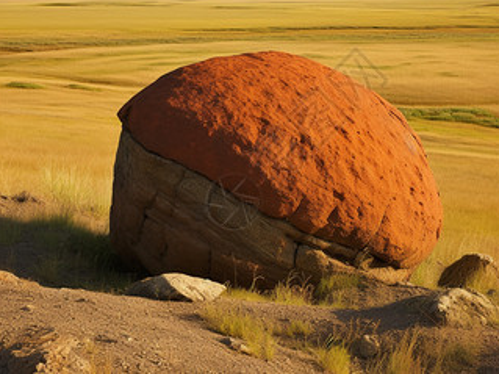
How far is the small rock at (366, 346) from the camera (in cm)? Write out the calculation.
Endpoints: (353, 347), (380, 346)
Physical span: about 18.0 cm
Apparent span = sqrt((380 - 353)^2 + (347 - 346)^2) = 27 px
Focal length: about 720 px
Distance = focal length * physical span / apparent span = 720 * 18.0 / 27 = 480.0 cm
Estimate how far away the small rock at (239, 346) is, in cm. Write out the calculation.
Endpoints: (222, 339), (252, 351)
Physical span: about 20.2 cm
Apparent span = sqrt((252 - 222)^2 + (351 - 339)^2) = 32 px
Distance = focal length * physical span / apparent span = 720 * 20.2 / 32 = 454.5 cm
